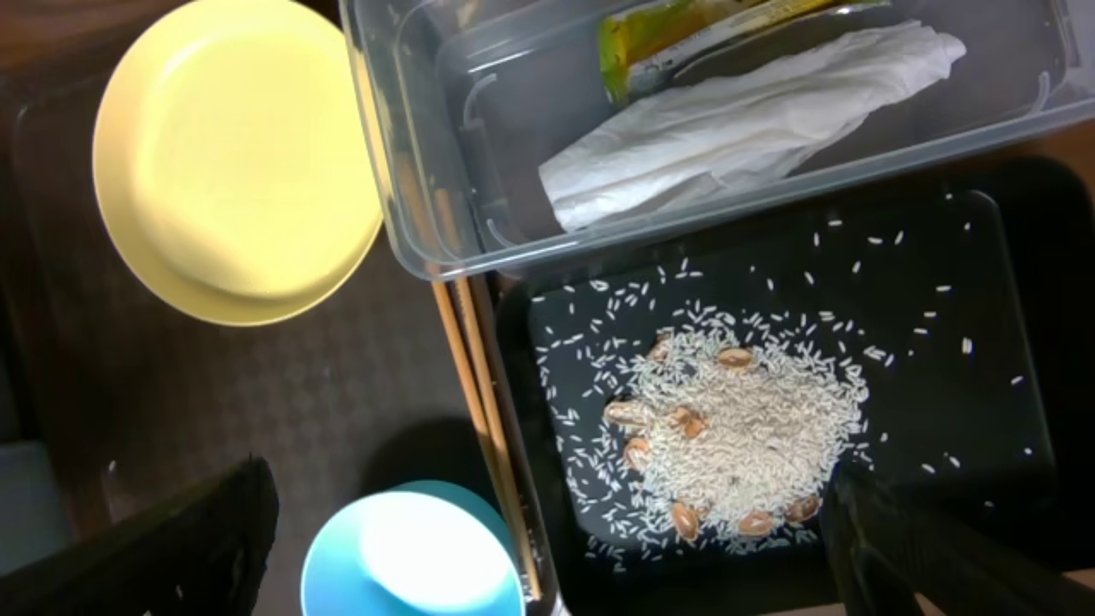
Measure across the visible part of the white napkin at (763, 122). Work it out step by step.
Physical size ≈ 19.3 cm
Endpoints: (546, 190), (950, 64)
Size in pixels = sqrt((950 - 546)^2 + (190 - 64)^2) = 423 px
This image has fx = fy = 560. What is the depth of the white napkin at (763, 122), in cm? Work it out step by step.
Depth = focal length * physical size / size in pixels = 560 * 19.3 / 423 = 25.6 cm
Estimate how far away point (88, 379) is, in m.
0.36
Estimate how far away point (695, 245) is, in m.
0.30
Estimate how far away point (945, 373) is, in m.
0.28
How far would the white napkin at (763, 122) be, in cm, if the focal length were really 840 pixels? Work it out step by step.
Depth = focal length * physical size / size in pixels = 840 * 19.3 / 423 = 38.3 cm
